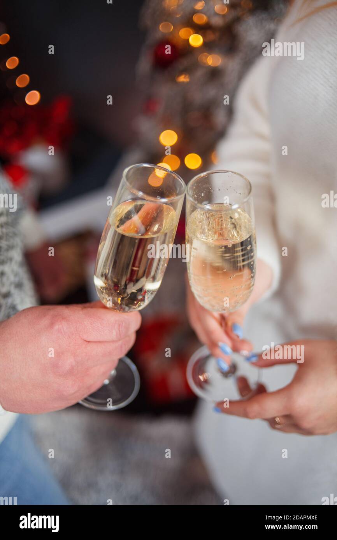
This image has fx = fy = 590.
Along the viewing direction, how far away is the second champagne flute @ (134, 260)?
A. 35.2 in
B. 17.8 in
B. 17.8 in
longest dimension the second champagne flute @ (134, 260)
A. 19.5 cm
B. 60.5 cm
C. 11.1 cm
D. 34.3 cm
A. 19.5 cm
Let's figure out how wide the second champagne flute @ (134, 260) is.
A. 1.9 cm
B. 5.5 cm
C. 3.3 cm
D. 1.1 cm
B. 5.5 cm
